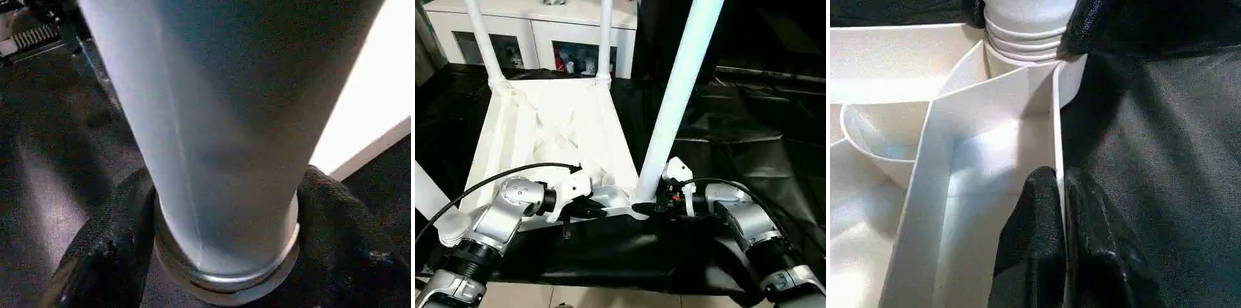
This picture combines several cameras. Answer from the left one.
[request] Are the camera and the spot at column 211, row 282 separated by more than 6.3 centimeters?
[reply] Yes
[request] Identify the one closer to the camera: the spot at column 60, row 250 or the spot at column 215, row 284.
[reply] spot at column 215, row 284
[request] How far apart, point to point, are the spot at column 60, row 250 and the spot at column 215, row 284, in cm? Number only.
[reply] 10.5
